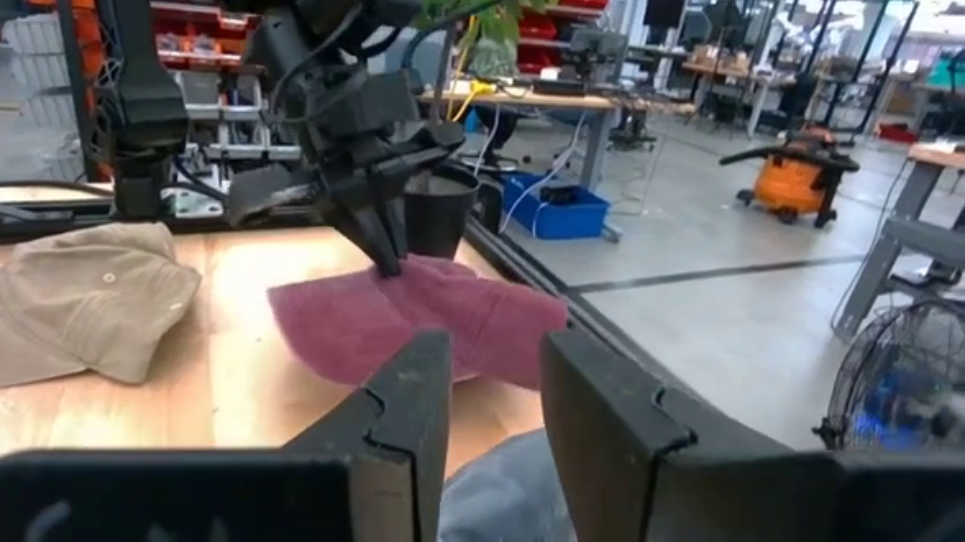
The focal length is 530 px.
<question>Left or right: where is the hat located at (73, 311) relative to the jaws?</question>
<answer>left</answer>
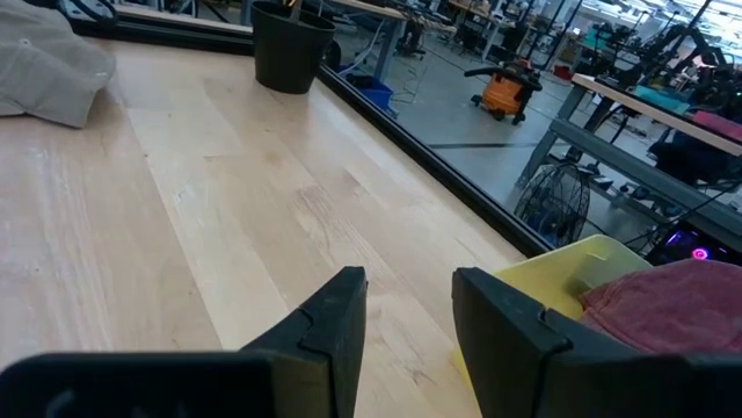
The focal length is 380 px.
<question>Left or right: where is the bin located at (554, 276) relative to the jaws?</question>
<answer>right</answer>
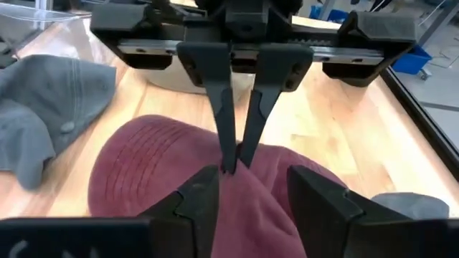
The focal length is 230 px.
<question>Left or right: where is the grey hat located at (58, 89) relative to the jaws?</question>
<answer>left</answer>
